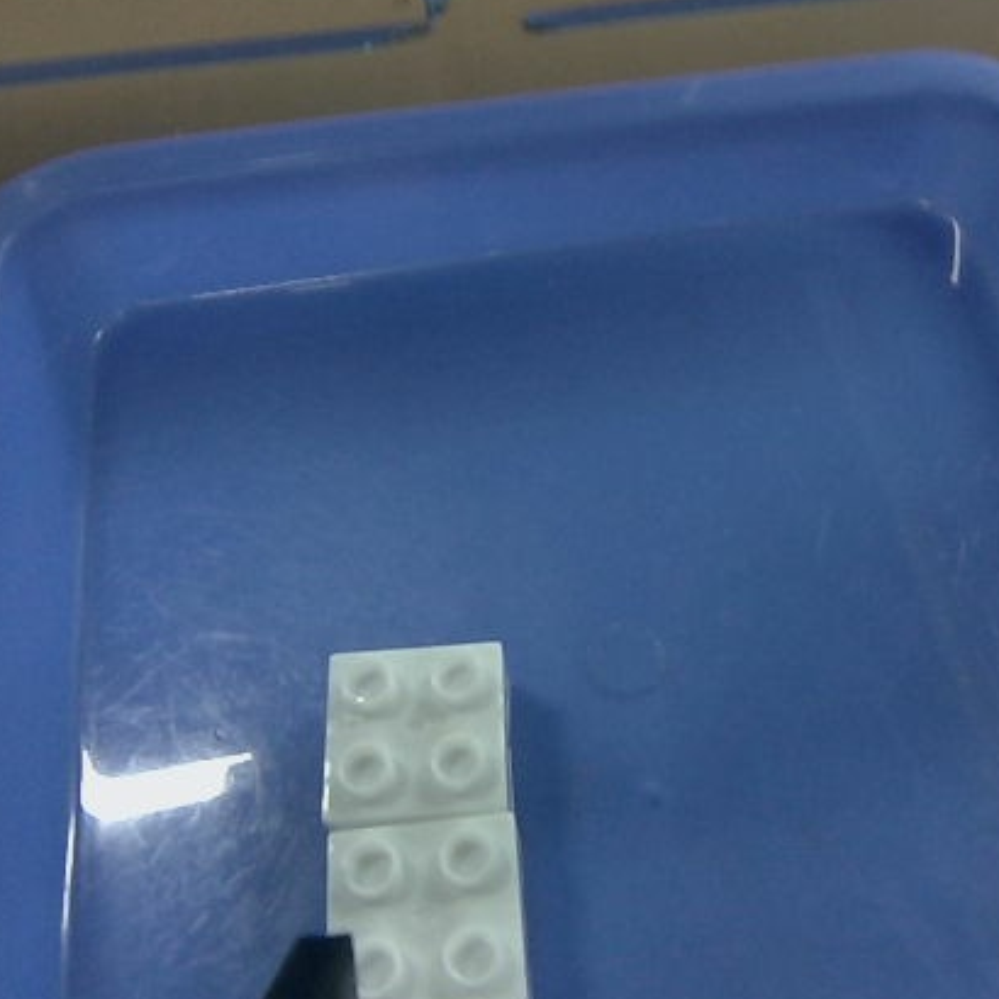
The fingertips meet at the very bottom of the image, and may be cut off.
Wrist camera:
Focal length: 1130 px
[request] Gripper pointing at the blue tray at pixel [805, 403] with under 2 inches of offset from its axis?
a. No
b. Yes
[reply] a
